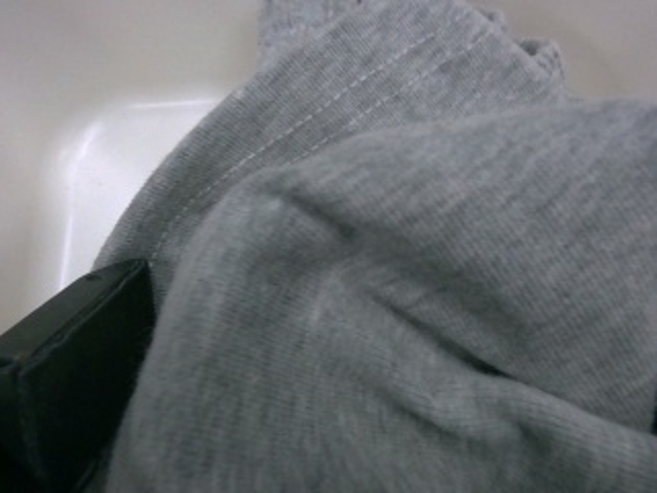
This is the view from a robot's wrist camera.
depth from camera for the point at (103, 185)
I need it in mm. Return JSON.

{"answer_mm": 155}

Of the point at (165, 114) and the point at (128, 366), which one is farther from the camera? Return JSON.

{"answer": "point at (165, 114)"}

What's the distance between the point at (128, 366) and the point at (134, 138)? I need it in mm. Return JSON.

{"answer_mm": 108}

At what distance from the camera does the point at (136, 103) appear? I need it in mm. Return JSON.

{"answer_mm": 165}

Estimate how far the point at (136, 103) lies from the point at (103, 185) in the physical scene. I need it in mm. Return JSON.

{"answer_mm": 34}

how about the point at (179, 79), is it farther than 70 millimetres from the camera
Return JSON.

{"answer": true}

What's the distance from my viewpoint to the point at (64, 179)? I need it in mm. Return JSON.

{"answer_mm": 155}

